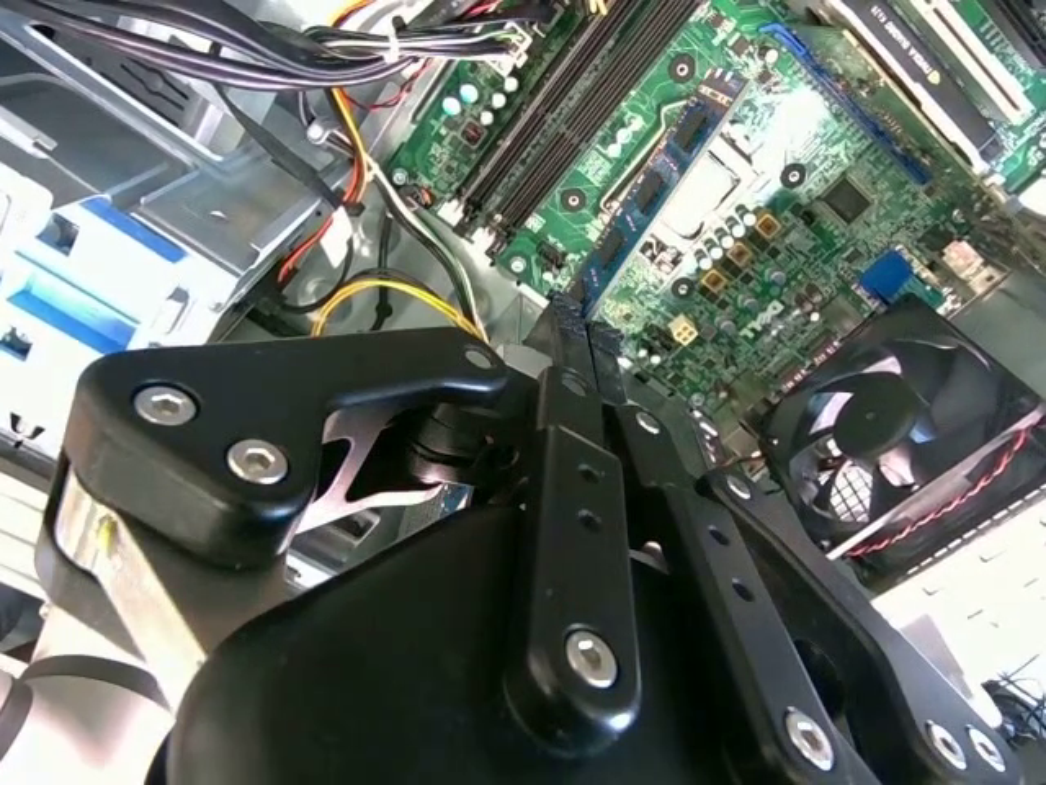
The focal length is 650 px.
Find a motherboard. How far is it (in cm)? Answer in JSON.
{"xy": [739, 175], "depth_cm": 30.5}
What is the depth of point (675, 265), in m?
0.330
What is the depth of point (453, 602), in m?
0.071
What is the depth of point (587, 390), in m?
0.126
